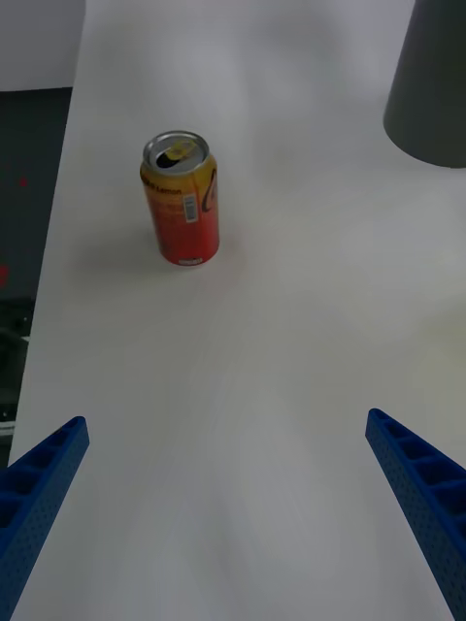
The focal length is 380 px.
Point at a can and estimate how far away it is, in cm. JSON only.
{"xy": [180, 179], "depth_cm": 30.2}
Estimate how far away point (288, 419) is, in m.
0.329
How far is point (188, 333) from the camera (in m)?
0.365
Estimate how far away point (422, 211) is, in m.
0.451
